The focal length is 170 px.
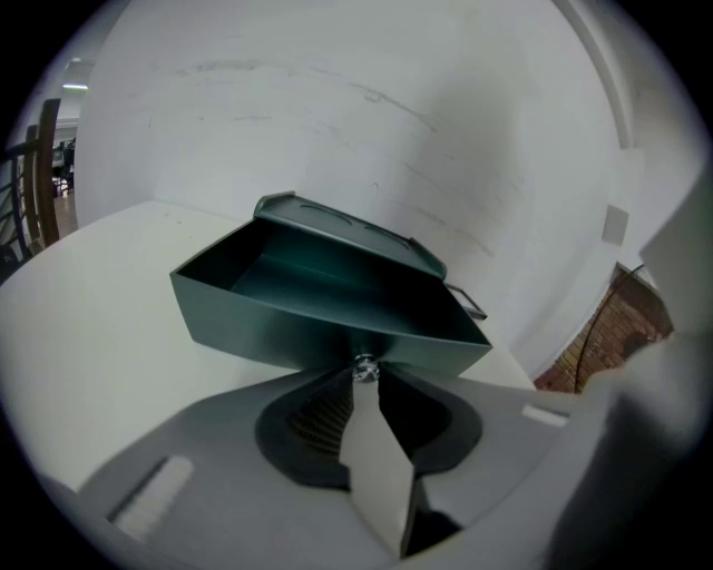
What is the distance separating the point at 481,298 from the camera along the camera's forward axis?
1.505 feet

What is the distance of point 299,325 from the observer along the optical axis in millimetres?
103

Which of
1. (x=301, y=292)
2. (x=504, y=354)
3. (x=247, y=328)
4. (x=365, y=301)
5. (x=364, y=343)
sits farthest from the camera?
(x=504, y=354)

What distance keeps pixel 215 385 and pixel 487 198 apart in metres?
0.521

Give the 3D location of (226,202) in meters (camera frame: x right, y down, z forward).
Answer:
(-0.237, -0.148, 0.239)

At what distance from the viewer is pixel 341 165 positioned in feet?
0.791

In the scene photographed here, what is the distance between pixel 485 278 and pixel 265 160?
58.3 centimetres

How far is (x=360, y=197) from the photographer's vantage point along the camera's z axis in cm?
27.4

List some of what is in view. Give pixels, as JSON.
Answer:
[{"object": "small metal knob", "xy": [364, 366]}]

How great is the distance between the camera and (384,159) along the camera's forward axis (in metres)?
0.243

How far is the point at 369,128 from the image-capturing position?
8.36 inches

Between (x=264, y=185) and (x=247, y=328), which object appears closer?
(x=247, y=328)

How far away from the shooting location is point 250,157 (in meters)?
0.209

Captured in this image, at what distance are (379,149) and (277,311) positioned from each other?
287 millimetres

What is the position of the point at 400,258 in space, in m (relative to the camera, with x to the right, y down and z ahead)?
(0.051, -0.031, 0.200)

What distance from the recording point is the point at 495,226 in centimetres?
33.2

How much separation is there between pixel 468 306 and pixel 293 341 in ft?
1.241

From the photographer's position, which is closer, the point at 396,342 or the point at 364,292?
the point at 396,342
